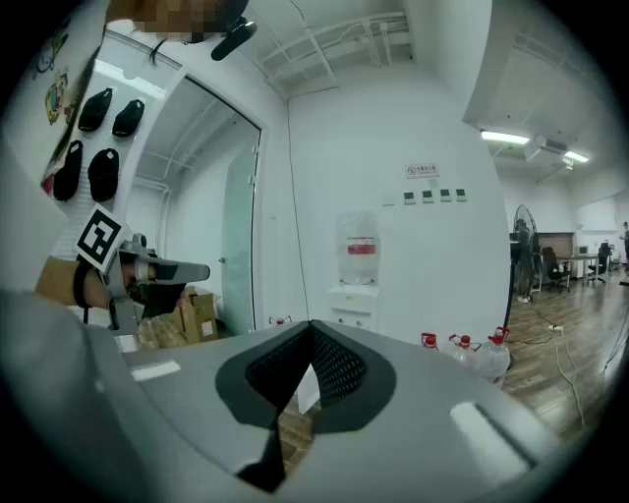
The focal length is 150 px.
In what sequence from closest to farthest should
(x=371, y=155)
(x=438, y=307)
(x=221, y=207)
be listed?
(x=438, y=307) < (x=371, y=155) < (x=221, y=207)

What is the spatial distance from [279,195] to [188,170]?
318.5 cm

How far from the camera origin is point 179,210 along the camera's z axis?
276.4 centimetres

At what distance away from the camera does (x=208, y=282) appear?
6.411 ft

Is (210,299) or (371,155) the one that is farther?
(210,299)

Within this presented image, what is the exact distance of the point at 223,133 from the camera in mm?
2122

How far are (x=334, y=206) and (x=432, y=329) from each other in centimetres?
120.5

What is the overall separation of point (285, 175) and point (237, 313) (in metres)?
1.539

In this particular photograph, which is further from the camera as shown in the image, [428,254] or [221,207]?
[221,207]

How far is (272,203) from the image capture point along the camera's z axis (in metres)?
1.357

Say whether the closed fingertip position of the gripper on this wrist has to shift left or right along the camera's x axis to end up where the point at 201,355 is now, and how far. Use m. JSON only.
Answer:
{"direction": "left", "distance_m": 0.047}

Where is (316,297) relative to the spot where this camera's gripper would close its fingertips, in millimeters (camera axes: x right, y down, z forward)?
(32, 357, 1105)

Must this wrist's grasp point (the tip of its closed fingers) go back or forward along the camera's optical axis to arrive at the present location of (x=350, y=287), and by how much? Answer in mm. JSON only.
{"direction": "forward", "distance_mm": 792}

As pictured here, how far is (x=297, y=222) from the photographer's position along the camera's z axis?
131.9 cm

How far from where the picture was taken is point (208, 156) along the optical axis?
228.5 cm

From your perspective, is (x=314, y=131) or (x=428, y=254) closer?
(x=428, y=254)

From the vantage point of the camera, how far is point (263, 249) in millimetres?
1251

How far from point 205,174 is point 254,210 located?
6.996 ft

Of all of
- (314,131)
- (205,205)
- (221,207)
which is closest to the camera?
(314,131)

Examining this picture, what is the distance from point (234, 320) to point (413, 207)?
6.733 feet

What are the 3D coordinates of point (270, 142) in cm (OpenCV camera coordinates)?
(-44.3, -108.7, 130.9)

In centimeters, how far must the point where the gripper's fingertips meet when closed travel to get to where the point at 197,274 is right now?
17.2

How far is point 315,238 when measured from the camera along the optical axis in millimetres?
1236

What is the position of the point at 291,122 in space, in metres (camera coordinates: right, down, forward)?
(-0.264, -1.482, 1.424)

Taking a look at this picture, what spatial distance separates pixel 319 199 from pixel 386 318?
3.563 feet

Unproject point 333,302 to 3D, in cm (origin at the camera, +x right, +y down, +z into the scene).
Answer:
(11.9, 32.4, 86.1)

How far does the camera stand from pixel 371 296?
0.760 m
